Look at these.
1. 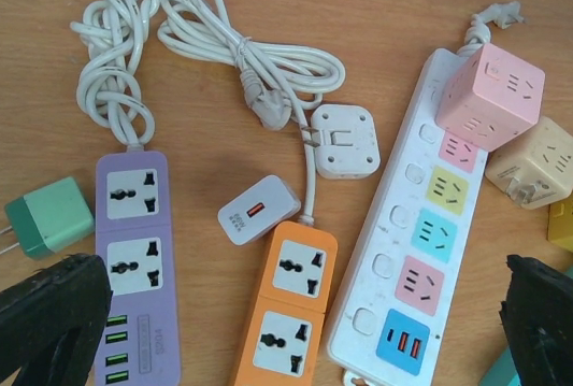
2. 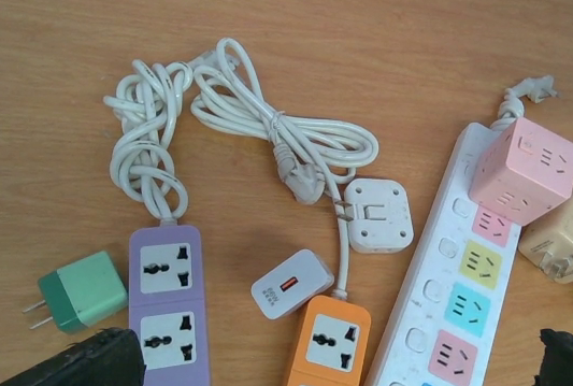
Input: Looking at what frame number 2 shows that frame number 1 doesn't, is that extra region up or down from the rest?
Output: up
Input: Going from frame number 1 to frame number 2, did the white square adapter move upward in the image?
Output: no
